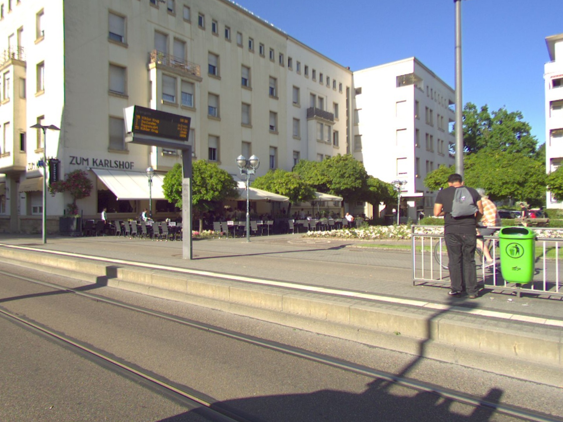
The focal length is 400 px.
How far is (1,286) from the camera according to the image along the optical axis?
25.4 ft

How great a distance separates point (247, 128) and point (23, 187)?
59.1 ft

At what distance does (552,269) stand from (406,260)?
5.89 metres

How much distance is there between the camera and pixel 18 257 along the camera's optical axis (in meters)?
10.9

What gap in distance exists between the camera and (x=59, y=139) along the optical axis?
22.0 m

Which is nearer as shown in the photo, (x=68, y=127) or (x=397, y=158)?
(x=68, y=127)

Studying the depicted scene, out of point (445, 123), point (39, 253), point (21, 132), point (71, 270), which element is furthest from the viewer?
point (445, 123)

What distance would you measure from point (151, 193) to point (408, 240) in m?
14.8

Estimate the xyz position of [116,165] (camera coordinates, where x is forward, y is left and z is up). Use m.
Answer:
(24.44, 10.51, 2.82)

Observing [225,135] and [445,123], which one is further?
[445,123]

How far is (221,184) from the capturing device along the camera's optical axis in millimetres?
21303

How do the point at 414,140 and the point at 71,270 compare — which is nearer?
the point at 71,270

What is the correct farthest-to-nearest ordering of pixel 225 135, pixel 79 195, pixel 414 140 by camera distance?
pixel 414 140 → pixel 225 135 → pixel 79 195

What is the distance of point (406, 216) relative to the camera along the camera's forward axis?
51199 mm

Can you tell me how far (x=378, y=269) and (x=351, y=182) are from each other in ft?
83.3

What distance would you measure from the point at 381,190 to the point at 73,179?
24987 millimetres

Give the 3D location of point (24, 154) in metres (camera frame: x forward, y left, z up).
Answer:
(24.89, 16.99, 3.62)

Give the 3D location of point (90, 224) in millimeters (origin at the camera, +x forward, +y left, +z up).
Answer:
(20807, 10378, -697)

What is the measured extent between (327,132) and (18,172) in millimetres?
30544

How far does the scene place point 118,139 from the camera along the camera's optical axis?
24.9 m

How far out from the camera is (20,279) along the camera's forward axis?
870 cm

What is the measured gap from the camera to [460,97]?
6155 millimetres

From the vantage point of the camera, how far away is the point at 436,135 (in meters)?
53.6
